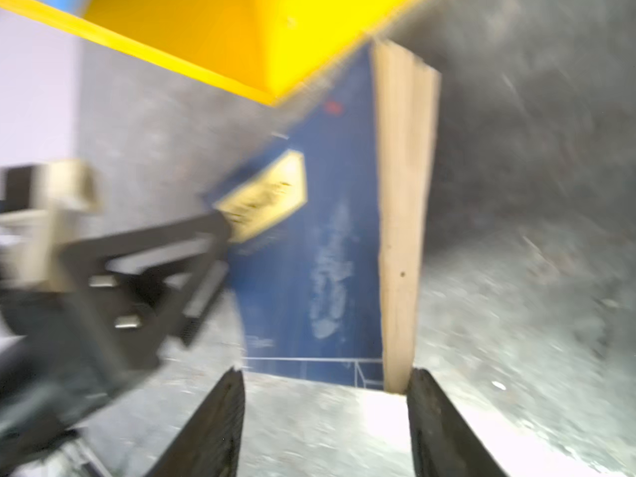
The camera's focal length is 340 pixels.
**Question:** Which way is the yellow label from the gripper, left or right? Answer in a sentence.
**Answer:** Pretty sure it's left.

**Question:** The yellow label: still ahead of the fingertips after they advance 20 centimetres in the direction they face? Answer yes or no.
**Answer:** No

